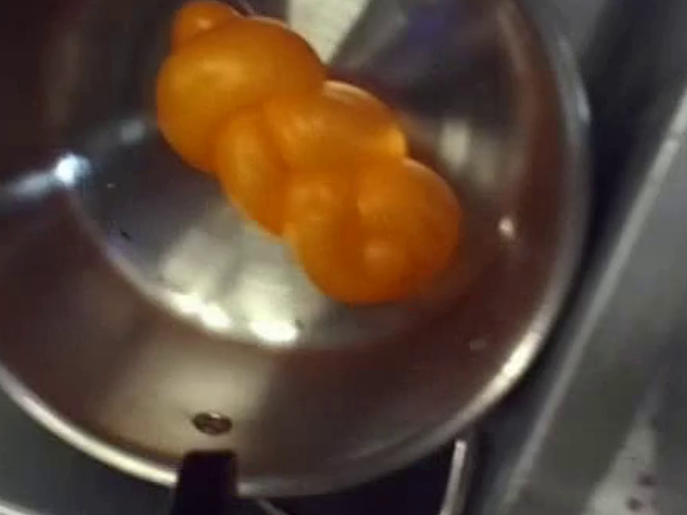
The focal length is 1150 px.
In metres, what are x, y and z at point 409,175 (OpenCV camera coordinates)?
(0.013, -0.015, 0.220)

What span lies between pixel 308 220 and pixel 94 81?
56 millimetres

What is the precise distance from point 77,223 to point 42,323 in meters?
0.023

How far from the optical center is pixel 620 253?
0.196 m

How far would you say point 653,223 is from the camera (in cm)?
19.2

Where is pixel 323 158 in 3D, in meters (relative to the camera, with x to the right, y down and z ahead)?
(-0.004, -0.019, 0.219)

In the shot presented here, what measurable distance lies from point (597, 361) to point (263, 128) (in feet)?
0.252

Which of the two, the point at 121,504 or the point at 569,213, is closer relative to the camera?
the point at 569,213

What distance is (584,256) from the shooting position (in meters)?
0.204

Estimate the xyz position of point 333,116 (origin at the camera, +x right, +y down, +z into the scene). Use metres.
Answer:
(-0.002, -0.027, 0.221)

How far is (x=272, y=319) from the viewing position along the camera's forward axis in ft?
0.796

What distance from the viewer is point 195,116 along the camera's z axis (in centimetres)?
22.7

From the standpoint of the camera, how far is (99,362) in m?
0.234

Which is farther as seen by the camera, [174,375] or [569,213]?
[174,375]

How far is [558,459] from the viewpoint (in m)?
0.211

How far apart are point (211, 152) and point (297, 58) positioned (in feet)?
0.083

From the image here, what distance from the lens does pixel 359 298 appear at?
0.228 metres

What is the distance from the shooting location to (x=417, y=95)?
0.743ft

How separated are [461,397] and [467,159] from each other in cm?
4.6

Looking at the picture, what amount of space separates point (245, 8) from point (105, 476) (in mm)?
106
